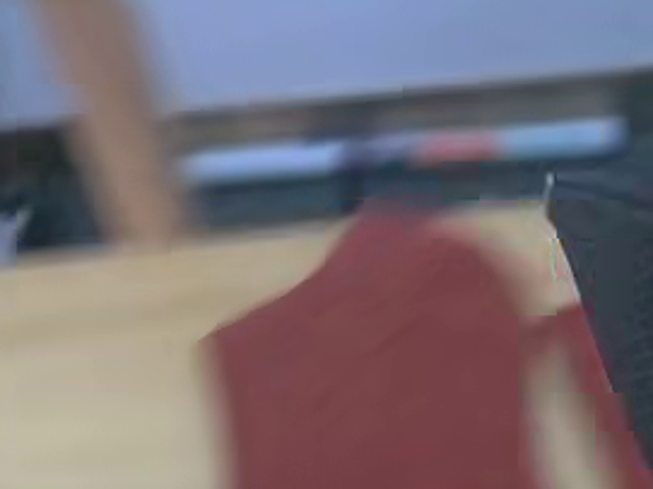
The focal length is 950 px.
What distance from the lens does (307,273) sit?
1.169ft

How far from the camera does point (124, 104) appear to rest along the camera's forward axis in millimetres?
320

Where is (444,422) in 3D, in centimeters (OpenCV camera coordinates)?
(3.4, 5.3, 29.9)

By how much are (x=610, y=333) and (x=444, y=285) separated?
23.0 centimetres

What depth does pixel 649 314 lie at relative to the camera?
94mm

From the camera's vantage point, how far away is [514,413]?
0.985 feet

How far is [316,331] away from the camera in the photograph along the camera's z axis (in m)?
0.327

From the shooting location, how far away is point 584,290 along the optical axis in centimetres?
11.0

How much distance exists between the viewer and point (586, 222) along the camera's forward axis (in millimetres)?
107

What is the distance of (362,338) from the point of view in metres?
0.323

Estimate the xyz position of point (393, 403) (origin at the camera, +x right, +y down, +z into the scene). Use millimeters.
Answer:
(20, 48, 305)

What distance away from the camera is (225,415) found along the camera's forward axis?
1.020 ft

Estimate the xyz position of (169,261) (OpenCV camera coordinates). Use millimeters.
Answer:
(-60, 6, 366)
